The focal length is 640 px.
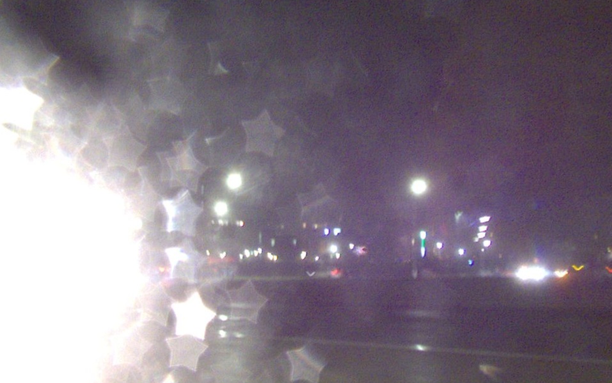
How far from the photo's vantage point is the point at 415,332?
1247 cm

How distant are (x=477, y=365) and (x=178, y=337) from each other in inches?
222

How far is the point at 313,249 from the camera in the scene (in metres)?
79.9

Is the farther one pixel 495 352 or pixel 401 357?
pixel 495 352

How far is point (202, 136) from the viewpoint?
88.3 feet

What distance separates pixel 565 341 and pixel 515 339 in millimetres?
781

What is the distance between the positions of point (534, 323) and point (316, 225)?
66.9 metres

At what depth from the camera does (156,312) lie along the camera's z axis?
18284mm

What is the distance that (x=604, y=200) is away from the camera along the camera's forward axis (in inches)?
1206

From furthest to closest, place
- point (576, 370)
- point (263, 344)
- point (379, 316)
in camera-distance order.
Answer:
point (379, 316), point (263, 344), point (576, 370)

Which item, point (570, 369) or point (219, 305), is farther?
point (219, 305)

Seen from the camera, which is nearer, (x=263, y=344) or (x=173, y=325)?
(x=263, y=344)

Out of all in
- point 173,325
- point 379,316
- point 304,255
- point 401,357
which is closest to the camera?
point 401,357

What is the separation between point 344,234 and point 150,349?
229ft

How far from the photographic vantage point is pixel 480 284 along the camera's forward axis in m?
35.5

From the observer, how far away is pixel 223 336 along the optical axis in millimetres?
12148

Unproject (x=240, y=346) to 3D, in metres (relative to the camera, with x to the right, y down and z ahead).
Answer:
(-1.12, 2.54, 10.53)

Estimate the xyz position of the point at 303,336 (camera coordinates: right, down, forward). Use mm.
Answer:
(-60, 2696, 12140)

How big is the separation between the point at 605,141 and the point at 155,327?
79.4 ft

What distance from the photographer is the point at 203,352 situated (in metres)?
10.0

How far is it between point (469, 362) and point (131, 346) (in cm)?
547

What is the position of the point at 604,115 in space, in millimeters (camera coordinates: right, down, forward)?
(13074, -3172, 31021)

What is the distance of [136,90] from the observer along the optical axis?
2.43 meters
